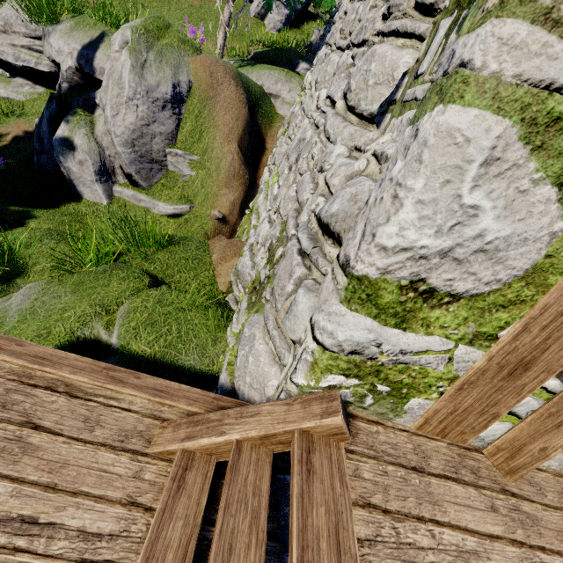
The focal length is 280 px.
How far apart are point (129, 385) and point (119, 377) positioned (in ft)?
0.32

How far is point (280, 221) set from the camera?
10.9 ft

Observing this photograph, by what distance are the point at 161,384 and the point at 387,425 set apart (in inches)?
59.9

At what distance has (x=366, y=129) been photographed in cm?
254

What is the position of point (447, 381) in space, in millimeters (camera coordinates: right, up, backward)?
(920, -554, -1562)

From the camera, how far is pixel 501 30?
0.88 m

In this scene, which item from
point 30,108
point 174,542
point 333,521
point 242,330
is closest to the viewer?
point 333,521

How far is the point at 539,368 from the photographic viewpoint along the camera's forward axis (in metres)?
1.46

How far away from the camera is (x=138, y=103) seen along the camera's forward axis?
4934 millimetres

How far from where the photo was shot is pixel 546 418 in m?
1.54

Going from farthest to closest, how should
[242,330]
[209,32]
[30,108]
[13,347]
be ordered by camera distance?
1. [209,32]
2. [30,108]
3. [242,330]
4. [13,347]

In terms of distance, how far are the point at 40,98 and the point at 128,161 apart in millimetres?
4981

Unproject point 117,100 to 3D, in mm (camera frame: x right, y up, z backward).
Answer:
(-2803, 3088, -4809)

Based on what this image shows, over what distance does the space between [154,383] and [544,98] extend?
7.89 feet

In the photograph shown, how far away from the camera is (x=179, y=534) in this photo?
4.26 ft

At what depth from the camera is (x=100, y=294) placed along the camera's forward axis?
3.40 meters

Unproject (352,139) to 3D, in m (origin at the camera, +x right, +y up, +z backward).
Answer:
(0.65, 1.31, -2.60)

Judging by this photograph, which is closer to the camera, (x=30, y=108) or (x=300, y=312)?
(x=300, y=312)

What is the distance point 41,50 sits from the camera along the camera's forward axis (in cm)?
716

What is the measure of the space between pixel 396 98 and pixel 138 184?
501 centimetres

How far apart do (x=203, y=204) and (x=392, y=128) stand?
4310 mm

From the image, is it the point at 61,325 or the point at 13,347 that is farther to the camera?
the point at 61,325

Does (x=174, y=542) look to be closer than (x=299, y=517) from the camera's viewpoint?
No
